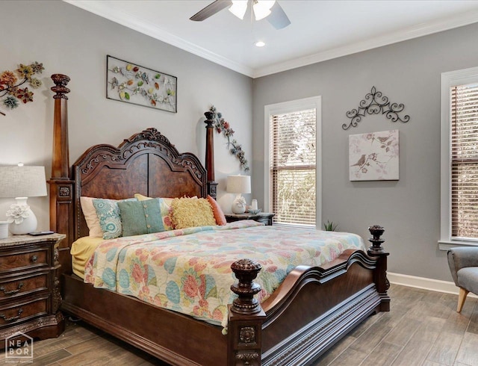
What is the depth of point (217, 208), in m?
3.838
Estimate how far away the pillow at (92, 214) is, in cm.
312.1
